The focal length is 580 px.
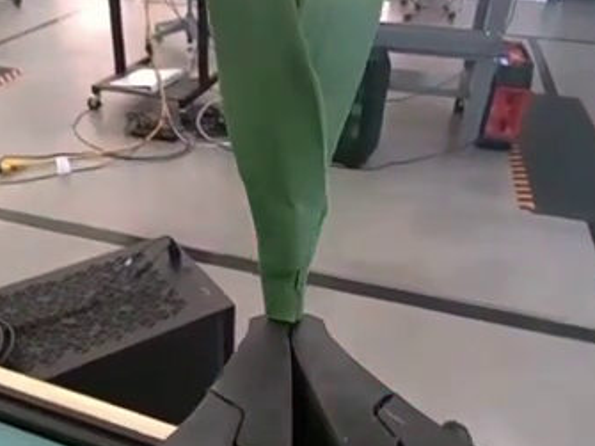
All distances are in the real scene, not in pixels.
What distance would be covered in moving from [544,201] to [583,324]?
746mm

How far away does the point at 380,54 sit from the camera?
94.75 inches

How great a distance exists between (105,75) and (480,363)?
2.721 m

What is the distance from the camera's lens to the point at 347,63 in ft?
0.338

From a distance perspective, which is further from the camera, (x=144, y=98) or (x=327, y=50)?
(x=144, y=98)

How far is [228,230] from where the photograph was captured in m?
2.119

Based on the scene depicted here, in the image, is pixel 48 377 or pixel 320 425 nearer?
pixel 320 425

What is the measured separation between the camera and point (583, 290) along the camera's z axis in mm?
1968

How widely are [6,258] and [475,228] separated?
67.05 inches

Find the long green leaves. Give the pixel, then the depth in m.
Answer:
[281,86], 0.096 m

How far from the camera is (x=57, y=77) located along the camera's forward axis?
3352 millimetres

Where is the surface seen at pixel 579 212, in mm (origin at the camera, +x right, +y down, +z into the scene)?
(1103, -39, 2400)

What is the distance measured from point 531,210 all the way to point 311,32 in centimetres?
245.4

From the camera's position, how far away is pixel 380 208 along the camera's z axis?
2314 mm

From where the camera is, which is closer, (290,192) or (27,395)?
(290,192)

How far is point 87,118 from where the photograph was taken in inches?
112.69

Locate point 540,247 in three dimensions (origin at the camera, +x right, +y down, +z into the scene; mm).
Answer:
(862, 92, 2161)

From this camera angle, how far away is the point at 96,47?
3.846m
